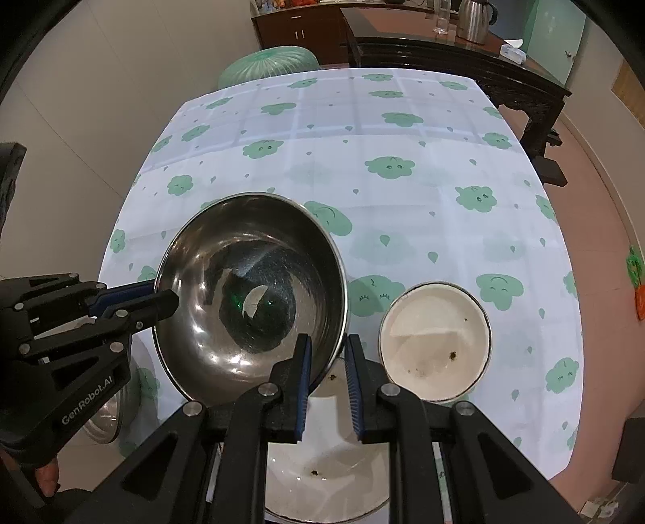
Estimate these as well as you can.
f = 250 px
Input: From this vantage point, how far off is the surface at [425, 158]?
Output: Somewhere near 0.305 metres.
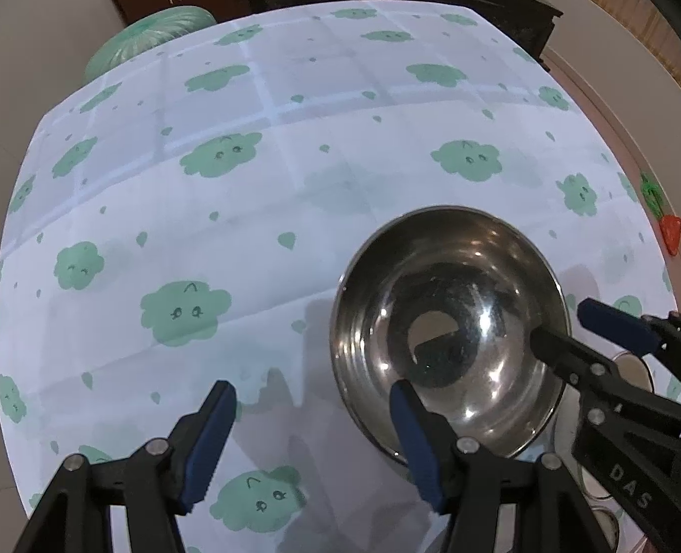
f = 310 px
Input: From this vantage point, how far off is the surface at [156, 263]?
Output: Somewhere near 0.188 metres.
